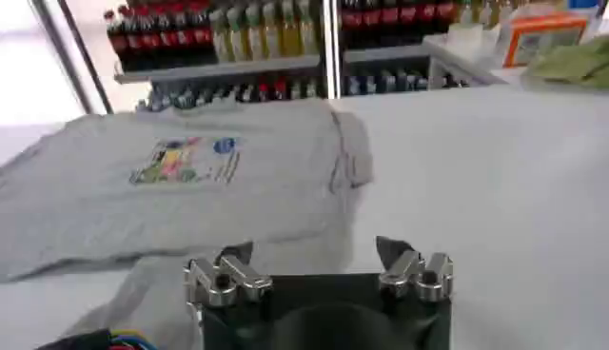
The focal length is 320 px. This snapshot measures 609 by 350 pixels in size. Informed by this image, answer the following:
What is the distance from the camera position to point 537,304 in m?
0.23

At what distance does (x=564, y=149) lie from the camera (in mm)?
386

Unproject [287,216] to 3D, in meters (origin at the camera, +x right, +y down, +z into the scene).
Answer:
(-0.021, 0.037, 0.331)

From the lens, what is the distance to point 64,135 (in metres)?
0.58

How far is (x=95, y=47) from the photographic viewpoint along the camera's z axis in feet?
6.30

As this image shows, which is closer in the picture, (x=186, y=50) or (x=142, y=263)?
(x=142, y=263)

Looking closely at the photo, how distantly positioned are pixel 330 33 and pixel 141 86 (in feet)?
4.88

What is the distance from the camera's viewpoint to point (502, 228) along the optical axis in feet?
0.94

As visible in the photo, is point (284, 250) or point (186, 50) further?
point (186, 50)

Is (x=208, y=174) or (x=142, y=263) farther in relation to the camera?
(x=208, y=174)

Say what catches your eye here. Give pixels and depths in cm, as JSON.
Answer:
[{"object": "tee", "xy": [170, 191], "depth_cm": 39.1}]

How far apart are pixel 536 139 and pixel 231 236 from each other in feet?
1.33

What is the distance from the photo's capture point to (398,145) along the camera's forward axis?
430 mm

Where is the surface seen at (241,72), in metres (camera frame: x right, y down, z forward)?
(-0.303, -0.490, 1.421)

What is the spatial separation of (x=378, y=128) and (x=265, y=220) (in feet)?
0.80

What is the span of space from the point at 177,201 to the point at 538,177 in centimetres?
41.2

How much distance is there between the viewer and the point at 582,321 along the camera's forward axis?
212 mm

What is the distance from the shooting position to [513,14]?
27.78 inches
